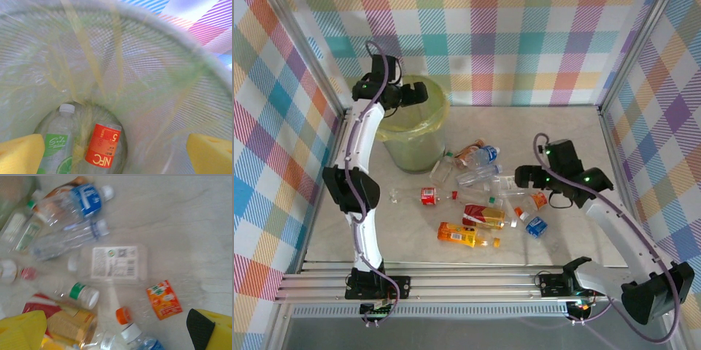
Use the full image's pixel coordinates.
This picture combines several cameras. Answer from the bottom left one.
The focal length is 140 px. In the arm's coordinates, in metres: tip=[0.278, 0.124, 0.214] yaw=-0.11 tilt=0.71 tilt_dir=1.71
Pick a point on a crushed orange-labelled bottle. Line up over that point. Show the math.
Crushed orange-labelled bottle: at (163, 299)
Going straight down, the gripper lands at: (137, 302)
Offset right in the image ≈ 0.045 m
Offset up in the image ≈ 0.008 m
Image right, in the arm's axes = (cos(yaw), sin(yaw)) = (cos(-0.11), sin(-0.11)) = (0.994, -0.110)
Image up, in the arm's axes = (-sin(yaw), cos(yaw)) = (0.110, 0.994)
Move = offset right · image right + offset up · image up = 0.045 · (0.994, -0.110) + 0.008 · (0.110, 0.994) = (0.046, 0.003) m
Target = tip + move = (0.278, 0.124) + (0.046, 0.003) = (0.324, 0.127) m
Length of the move = √(0.046² + 0.003²) = 0.046 m
Lined up to begin with (within 0.02 m)? 0.046 ≥ 0.02, so no
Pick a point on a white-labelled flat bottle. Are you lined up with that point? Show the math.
White-labelled flat bottle: at (116, 263)
Going straight down, the gripper lands at: (137, 302)
Offset right in the image ≈ -0.031 m
Offset up in the image ≈ 0.072 m
Image right, in the arm's axes = (cos(yaw), sin(yaw)) = (cos(-0.11), sin(-0.11)) = (0.994, -0.110)
Image up, in the arm's axes = (-sin(yaw), cos(yaw)) = (0.110, 0.994)
Move = offset right · image right + offset up · image up = -0.031 · (0.994, -0.110) + 0.072 · (0.110, 0.994) = (-0.023, 0.075) m
Target = tip + move = (0.278, 0.124) + (-0.023, 0.075) = (0.255, 0.199) m
Length of the move = √((-0.023)² + 0.075²) = 0.078 m
Lined up (within 0.02 m)? 0.078 ≥ 0.02, so no
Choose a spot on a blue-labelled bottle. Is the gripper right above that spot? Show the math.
Blue-labelled bottle: at (85, 199)
Going straight down, the gripper lands at: (137, 302)
Offset right in the image ≈ -0.089 m
Offset up in the image ≈ 0.202 m
Image right, in the arm's axes = (cos(yaw), sin(yaw)) = (cos(-0.11), sin(-0.11)) = (0.994, -0.110)
Image up, in the arm's axes = (-sin(yaw), cos(yaw)) = (0.110, 0.994)
Move = offset right · image right + offset up · image up = -0.089 · (0.994, -0.110) + 0.202 · (0.110, 0.994) = (-0.066, 0.211) m
Target = tip + move = (0.278, 0.124) + (-0.066, 0.211) = (0.212, 0.335) m
Length of the move = √((-0.066)² + 0.211²) = 0.221 m
Lined up (within 0.02 m)? 0.221 ≥ 0.02, so no
